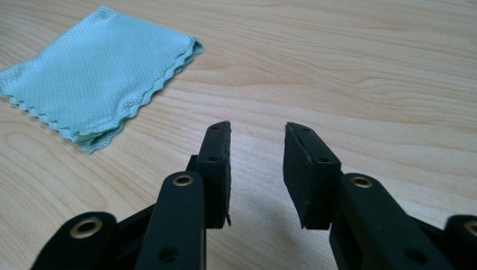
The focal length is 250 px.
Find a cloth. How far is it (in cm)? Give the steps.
Pixel: (95, 72)
Endpoints: (40, 121), (142, 20)
Apparent size = √((142 - 40)² + (121 - 20)²) = 144 px
Physical size ≈ 12.5 cm
Depth = focal length × physical size / apparent size = 250 × 12.5 / 144 = 21.7 cm
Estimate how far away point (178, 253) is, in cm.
5.0
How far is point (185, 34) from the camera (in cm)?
21.4
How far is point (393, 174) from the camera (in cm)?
12.9
